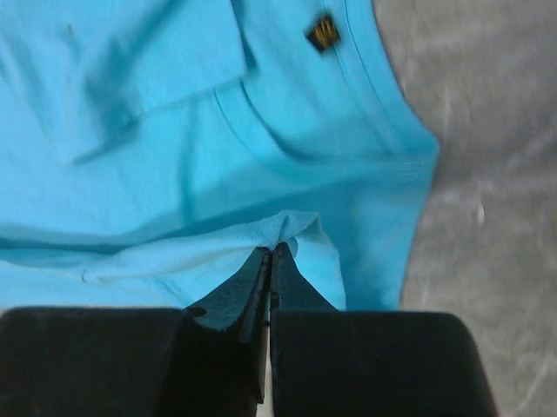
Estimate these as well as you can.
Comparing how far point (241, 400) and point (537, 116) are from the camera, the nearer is point (241, 400).
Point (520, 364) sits 222 millimeters from the camera.
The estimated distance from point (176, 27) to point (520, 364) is 299 millimeters.
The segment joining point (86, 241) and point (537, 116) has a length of 299 millimeters.
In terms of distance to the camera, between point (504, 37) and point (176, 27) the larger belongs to point (176, 27).
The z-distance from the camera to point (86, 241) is 256 millimeters.
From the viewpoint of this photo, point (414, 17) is 168 millimeters away.
